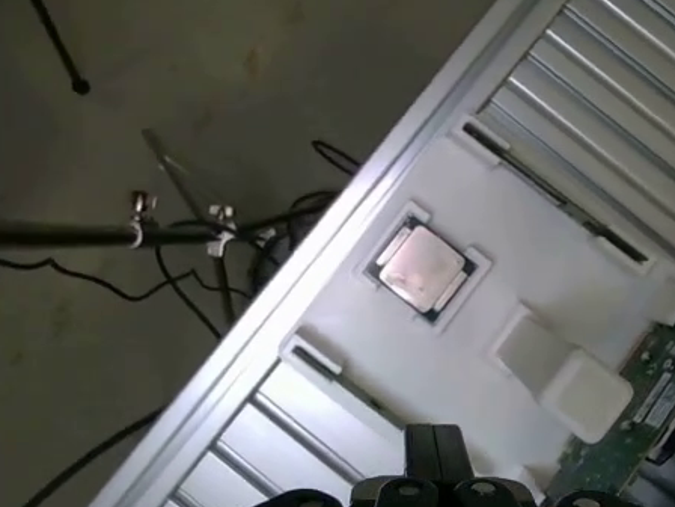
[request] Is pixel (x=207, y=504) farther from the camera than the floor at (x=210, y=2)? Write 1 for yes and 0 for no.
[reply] 0
